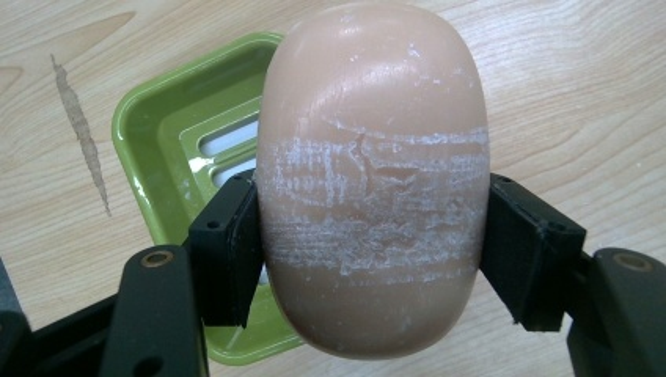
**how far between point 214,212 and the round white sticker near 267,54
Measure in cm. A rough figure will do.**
Not in the image.

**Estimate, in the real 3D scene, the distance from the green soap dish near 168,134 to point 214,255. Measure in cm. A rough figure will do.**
12 cm.

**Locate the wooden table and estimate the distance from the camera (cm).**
566,95, 17 cm

